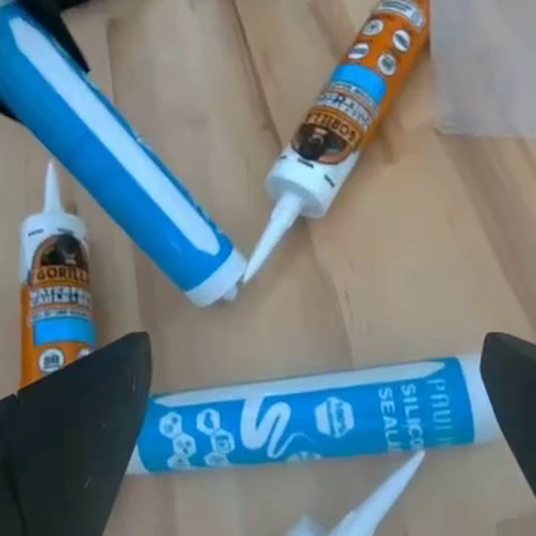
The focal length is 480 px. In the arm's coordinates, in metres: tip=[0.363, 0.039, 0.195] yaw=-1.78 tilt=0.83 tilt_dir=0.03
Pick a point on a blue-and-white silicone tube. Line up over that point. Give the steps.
Blue-and-white silicone tube: at (307, 417)
Where the gripper would land: (371, 435)
Gap right in the image ≈ -0.034 m
Gap up in the image ≈ 0.009 m
Image right, in the arm's axes = (cos(yaw), sin(yaw)) = (cos(-1.78), sin(-1.78)) = (-0.208, -0.978)
Image up, in the arm's axes = (-sin(yaw), cos(yaw)) = (0.978, -0.208)
Move = gap right * image right + gap up * image up = -0.034 * (-0.208, -0.978) + 0.009 * (0.978, -0.208) = (0.016, 0.031) m
Goal = tip + move = (0.363, 0.039) + (0.016, 0.031) = (0.379, 0.070) m
Length of the move = sqrt(0.016^2 + 0.031^2) = 0.035 m
Lined up to begin with (within 0.02 m)? 0.035 >= 0.02, so no
